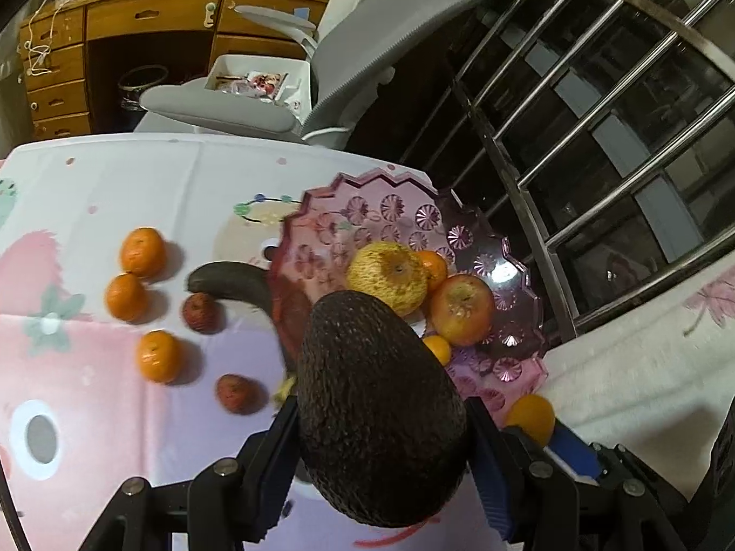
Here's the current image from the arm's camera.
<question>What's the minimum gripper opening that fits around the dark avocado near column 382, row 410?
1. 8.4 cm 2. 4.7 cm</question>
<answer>2. 4.7 cm</answer>
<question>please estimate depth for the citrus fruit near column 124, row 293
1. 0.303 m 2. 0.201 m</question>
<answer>2. 0.201 m</answer>
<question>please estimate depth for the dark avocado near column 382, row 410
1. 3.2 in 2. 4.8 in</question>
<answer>1. 3.2 in</answer>
